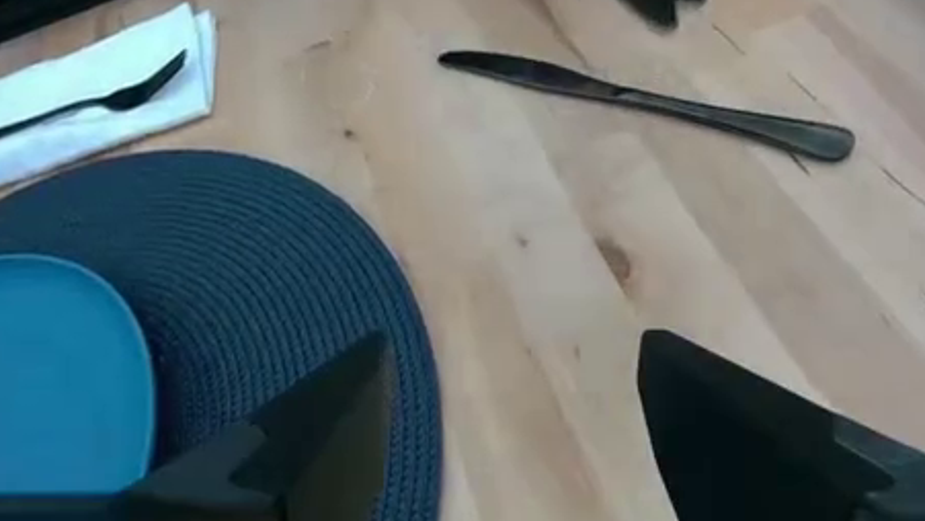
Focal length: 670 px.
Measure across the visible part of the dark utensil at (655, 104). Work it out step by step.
True size ≈ 22.5 cm
Edges: (440, 57), (852, 148)
Size in pixels = √((852 - 440)² + (148 - 57)²) = 422 px
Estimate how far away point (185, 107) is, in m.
0.425
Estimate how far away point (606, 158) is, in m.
0.329
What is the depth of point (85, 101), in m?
0.453
